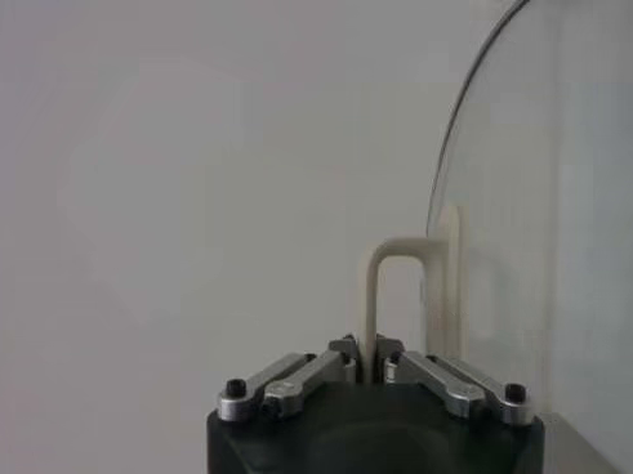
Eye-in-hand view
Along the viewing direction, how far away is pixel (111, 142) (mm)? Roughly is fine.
612
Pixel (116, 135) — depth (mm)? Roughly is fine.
611
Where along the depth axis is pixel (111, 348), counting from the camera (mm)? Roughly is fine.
625
